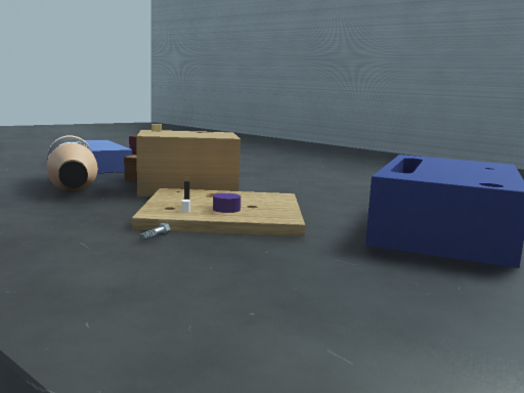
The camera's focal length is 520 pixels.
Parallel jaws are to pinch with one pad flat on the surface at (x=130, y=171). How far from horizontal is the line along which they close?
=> 0°.
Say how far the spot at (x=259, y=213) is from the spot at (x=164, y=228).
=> 9.7 cm.
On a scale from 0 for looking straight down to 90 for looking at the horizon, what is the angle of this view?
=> 78°.
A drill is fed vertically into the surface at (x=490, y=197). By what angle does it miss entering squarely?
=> 90°.
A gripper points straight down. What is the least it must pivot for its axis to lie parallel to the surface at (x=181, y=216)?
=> 86°.
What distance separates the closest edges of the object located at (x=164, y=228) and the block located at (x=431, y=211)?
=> 17.1 cm.
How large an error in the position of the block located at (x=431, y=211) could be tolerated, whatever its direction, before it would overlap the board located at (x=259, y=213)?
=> 5.5 cm.
